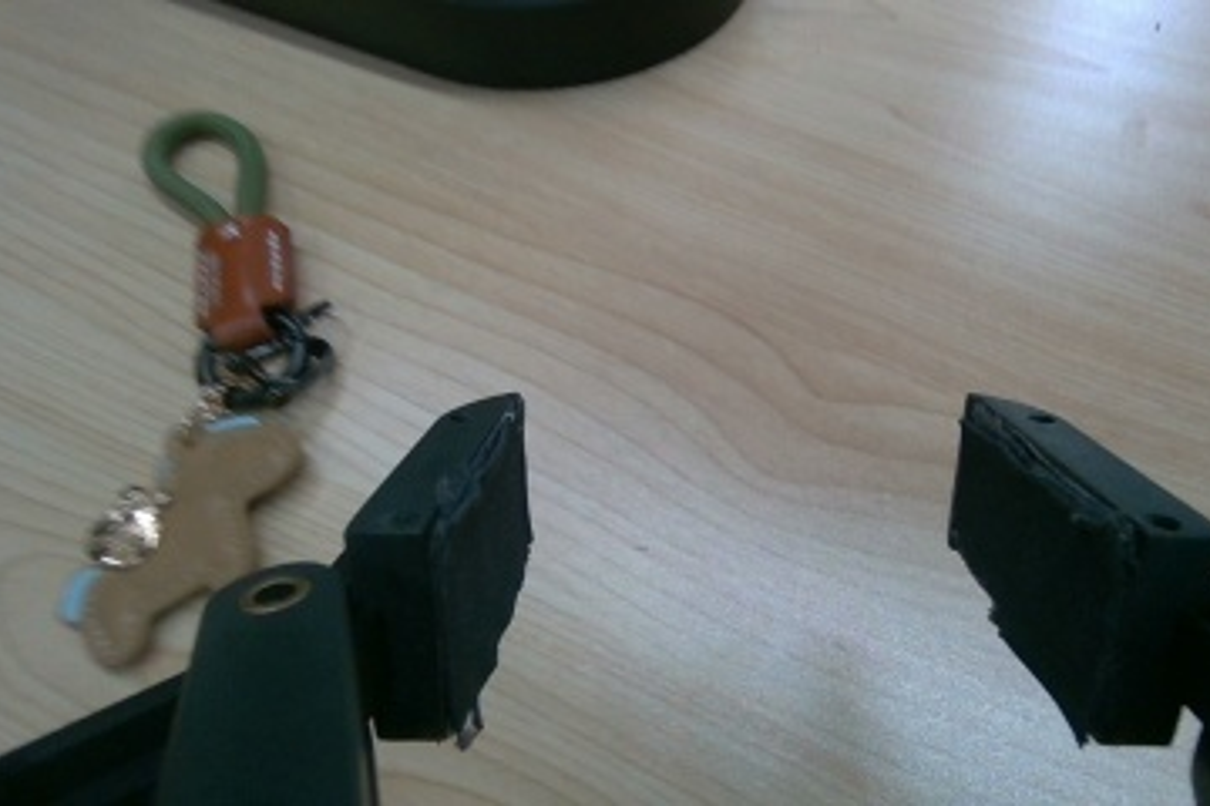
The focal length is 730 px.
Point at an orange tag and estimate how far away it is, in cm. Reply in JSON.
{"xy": [247, 280], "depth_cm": 18.9}
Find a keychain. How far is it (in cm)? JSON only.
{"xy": [173, 549], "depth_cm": 16.0}
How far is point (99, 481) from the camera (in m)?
0.17
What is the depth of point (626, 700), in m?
0.14
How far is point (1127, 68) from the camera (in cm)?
24.0
